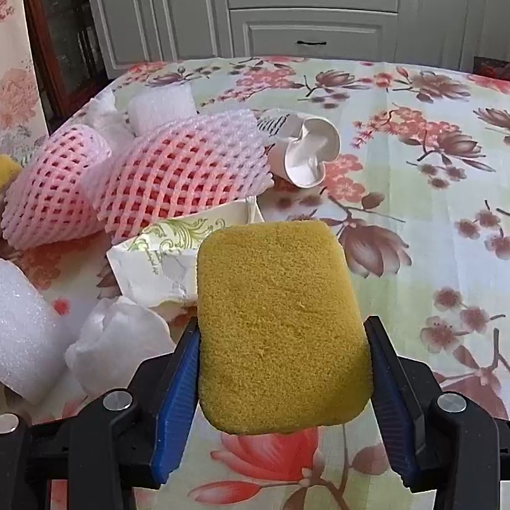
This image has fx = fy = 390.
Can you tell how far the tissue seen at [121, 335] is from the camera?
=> Roughly 14.9 centimetres from the viewpoint.
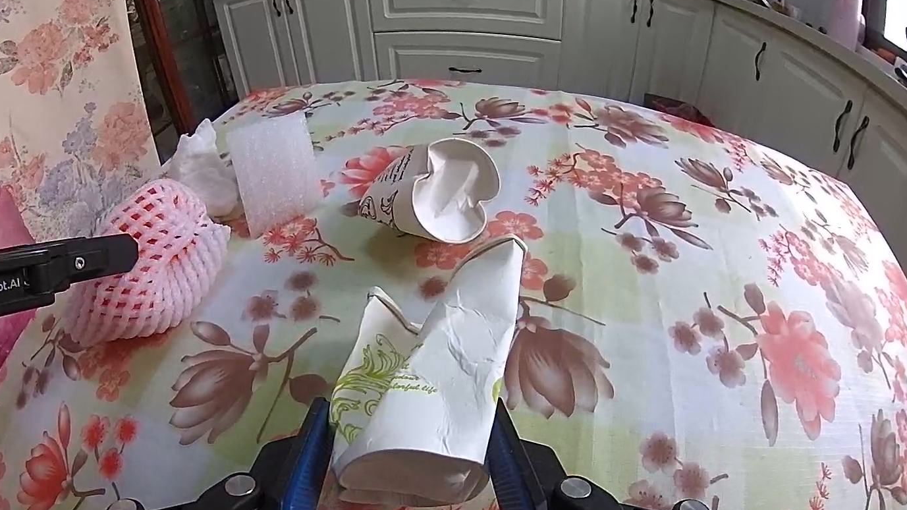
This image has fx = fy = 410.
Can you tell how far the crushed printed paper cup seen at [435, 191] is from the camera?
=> Roughly 18.1 centimetres from the viewpoint.
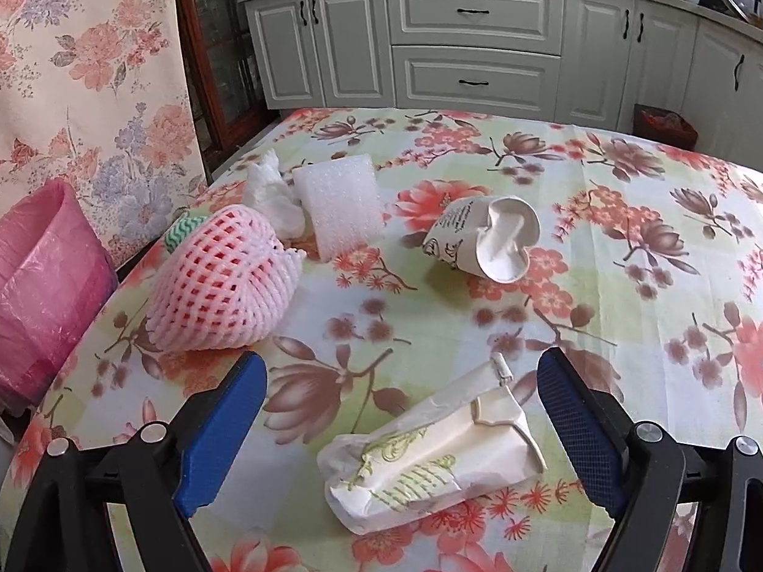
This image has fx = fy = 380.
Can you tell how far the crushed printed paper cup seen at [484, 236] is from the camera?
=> Roughly 20.7 centimetres from the viewpoint.
